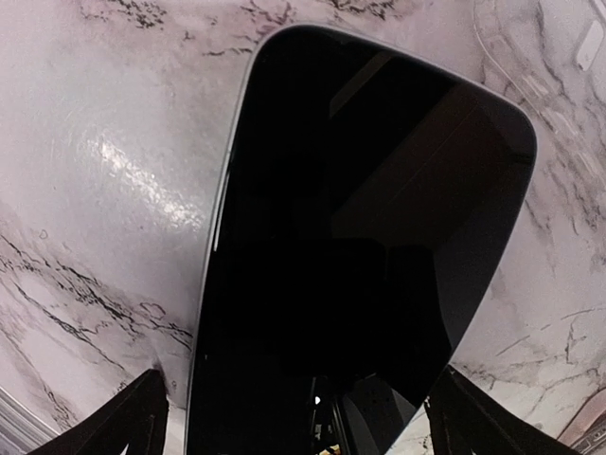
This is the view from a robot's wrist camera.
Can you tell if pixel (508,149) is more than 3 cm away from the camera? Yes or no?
yes
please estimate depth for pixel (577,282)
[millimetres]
84 mm
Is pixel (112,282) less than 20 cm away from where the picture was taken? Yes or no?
yes
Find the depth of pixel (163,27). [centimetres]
6.1 cm
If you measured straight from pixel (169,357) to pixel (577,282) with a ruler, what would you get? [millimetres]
140 mm
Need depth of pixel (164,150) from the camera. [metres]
0.070 m
